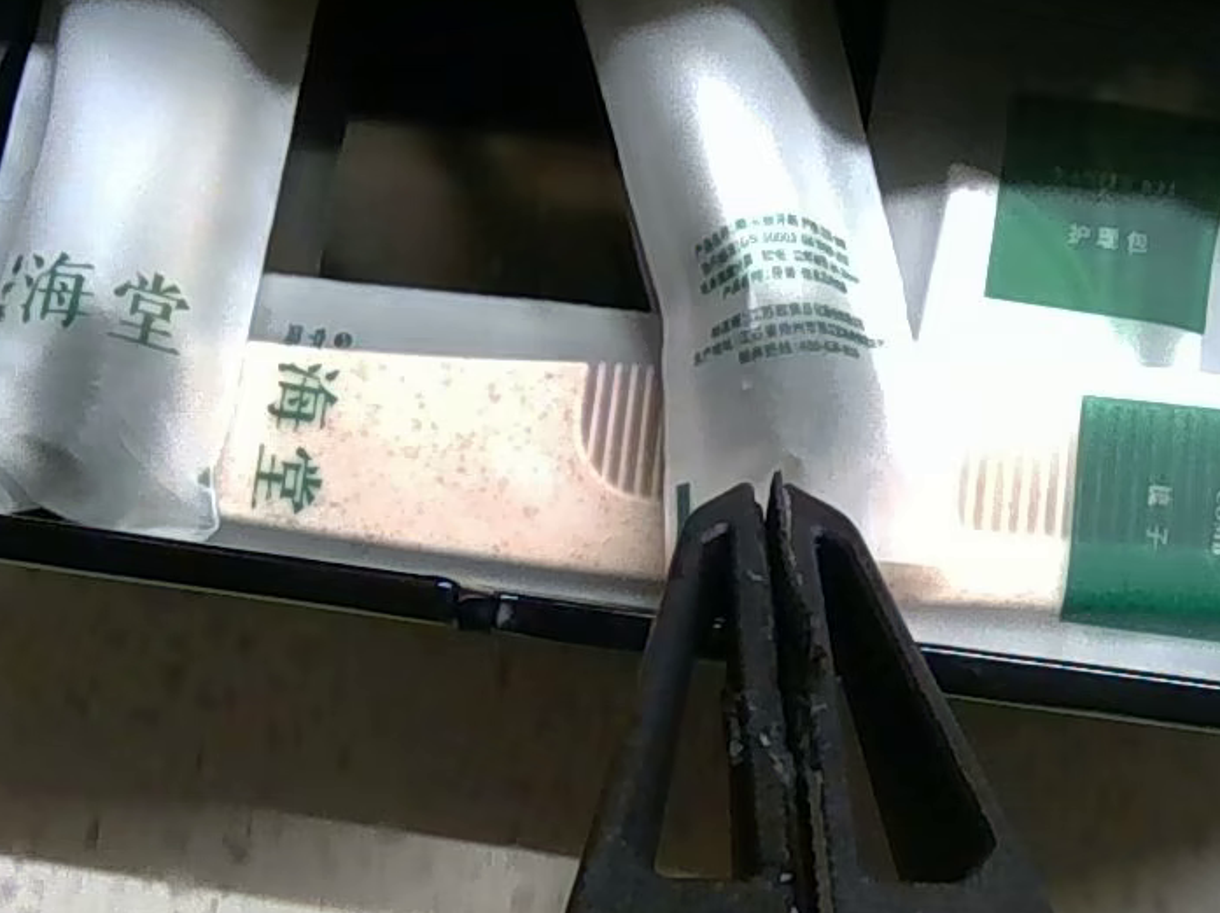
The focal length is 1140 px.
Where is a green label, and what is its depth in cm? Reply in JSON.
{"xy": [1196, 478], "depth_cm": 13.9}
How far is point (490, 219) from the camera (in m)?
0.154
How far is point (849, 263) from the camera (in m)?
0.136
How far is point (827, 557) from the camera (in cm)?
11.9
